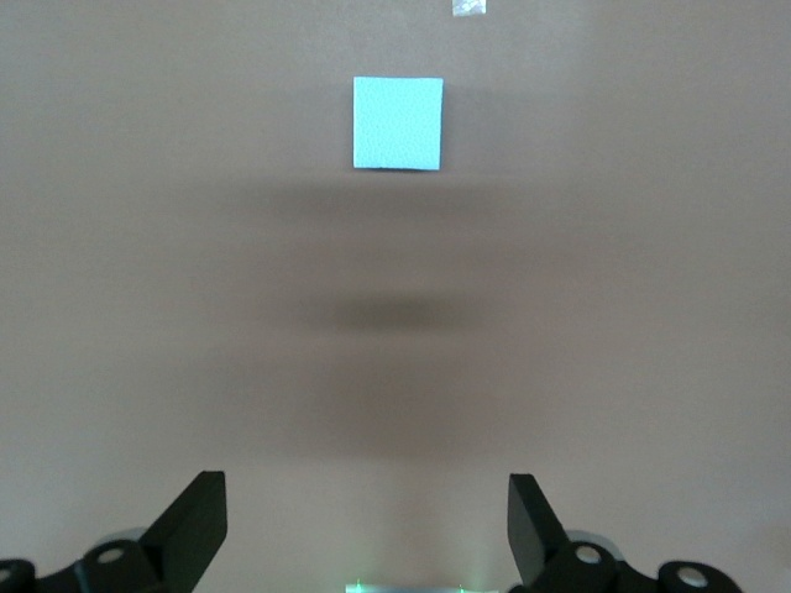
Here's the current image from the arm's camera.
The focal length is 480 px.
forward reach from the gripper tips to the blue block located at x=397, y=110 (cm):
18
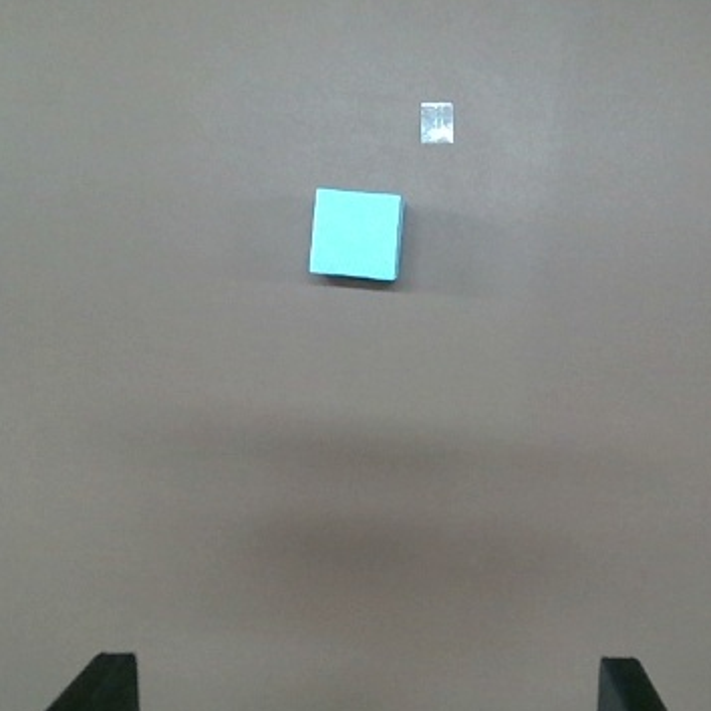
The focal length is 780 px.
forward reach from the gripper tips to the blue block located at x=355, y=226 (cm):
40
